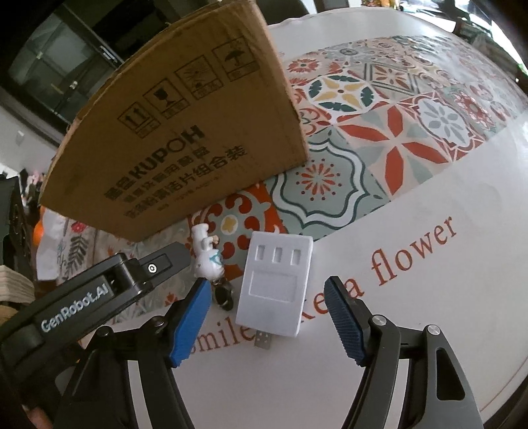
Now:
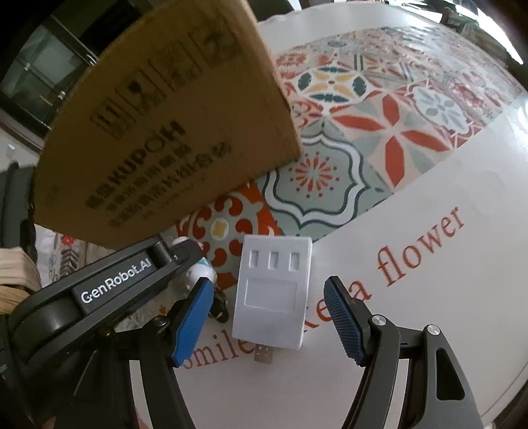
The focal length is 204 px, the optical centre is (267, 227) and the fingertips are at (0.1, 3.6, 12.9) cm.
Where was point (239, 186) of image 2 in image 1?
[249, 187]
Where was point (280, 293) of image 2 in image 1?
[281, 285]
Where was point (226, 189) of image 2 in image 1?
[237, 188]
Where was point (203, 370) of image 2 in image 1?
[205, 355]
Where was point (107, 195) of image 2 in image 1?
[126, 188]
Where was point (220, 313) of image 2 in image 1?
[225, 301]
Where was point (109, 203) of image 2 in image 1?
[127, 195]
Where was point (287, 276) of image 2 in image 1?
[289, 270]
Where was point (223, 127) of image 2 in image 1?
[239, 133]
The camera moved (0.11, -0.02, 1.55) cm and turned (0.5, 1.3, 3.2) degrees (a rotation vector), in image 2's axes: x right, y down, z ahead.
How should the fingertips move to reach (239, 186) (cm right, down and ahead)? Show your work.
Match in image 1: (249, 187)
Lens distortion: small
Corrected for the turn = (249, 187) rotated by (-0.5, -1.3, -3.2) degrees = (242, 190)
Shift in y = 190 − 186 = 4 px, too small to triangulate
Depth by eye ≈ 17.8 cm
Right of the camera = (x − centre x) × depth ÷ focal length = (239 − 267) × 17.8 ÷ 204 = -2.4 cm
Down from the camera = (y − centre y) × depth ÷ focal length = (186 − 227) × 17.8 ÷ 204 = -3.6 cm
Offset = (right, down, depth) − fingertips = (-2.4, -3.6, 17.8) − (0.1, 3.6, 12.9) = (-2.5, -7.2, 4.9) cm
Between the fingers? no
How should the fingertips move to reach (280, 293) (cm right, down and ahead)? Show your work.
Match in image 1: (281, 285)
Lens distortion: small
Corrected for the turn = (281, 285) rotated by (-0.5, -1.3, -3.2) degrees = (280, 286)
Shift in y = 286 − 293 = -7 px, too small to triangulate
Depth by eye ≈ 12.5 cm
Right of the camera ≈ 0.8 cm
Down from the camera ≈ 4.2 cm
Offset = (right, down, depth) − fingertips = (0.8, 4.2, 12.5) − (0.1, 3.6, 12.9) = (0.7, 0.6, -0.4) cm
Between the fingers? yes
